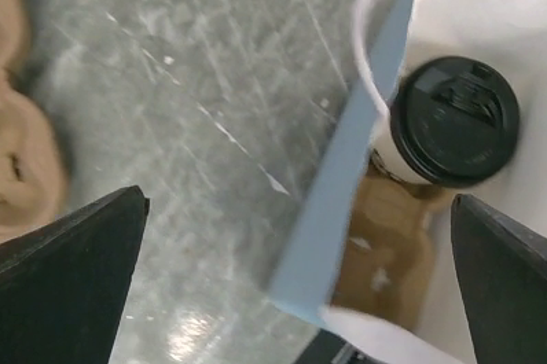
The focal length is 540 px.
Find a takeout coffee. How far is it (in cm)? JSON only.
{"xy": [455, 121], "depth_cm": 32.1}
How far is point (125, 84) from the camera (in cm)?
43.5
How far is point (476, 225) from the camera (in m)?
0.127
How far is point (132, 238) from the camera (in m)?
0.143
